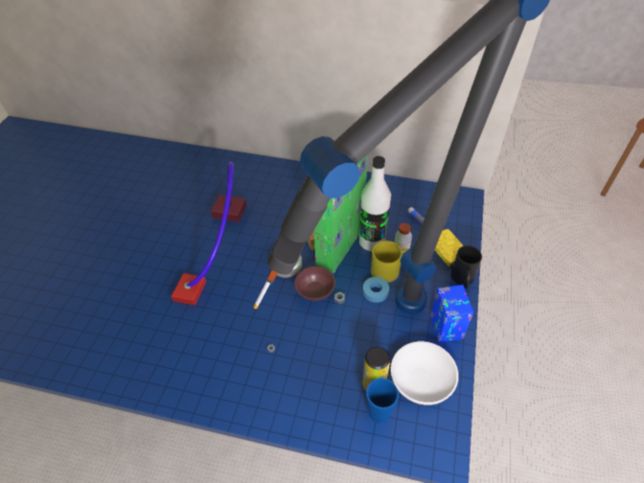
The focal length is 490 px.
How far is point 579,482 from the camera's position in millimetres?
1691

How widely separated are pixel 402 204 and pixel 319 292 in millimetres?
413

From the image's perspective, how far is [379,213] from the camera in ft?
4.176

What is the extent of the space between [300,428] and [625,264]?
6.426ft

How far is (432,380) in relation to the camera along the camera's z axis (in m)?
1.129

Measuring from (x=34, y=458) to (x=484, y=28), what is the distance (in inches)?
78.79

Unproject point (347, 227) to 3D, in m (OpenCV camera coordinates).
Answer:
(0.069, -0.036, 1.305)

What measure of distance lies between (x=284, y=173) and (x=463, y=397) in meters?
0.881

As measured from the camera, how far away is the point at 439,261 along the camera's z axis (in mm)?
1360

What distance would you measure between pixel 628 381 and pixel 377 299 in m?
1.332

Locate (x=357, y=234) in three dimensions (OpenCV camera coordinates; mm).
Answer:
(105, -20, 1420)

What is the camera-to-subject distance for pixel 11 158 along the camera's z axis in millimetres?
1685

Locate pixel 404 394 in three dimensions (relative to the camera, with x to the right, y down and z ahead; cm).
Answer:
(18.1, 33.2, 106.3)

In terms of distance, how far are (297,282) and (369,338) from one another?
9.40 inches

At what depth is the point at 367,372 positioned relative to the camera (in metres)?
1.048

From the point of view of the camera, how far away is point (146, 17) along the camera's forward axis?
4.606 feet

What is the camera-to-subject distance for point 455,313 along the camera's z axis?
110.7 cm

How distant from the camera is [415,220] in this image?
1.461 meters

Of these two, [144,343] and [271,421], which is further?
[144,343]
